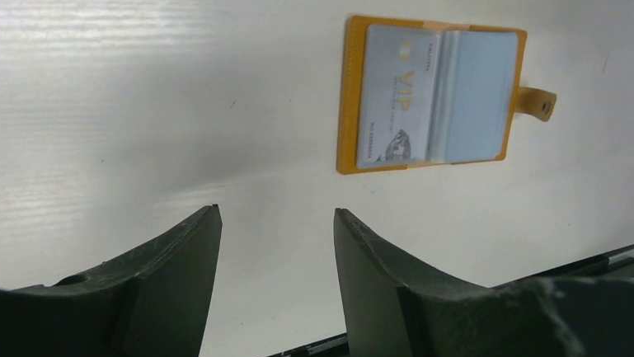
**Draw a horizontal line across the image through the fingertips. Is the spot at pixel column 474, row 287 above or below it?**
below

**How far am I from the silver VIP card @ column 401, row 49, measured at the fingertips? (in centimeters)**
15.3cm

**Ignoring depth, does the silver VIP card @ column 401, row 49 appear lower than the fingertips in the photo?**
no

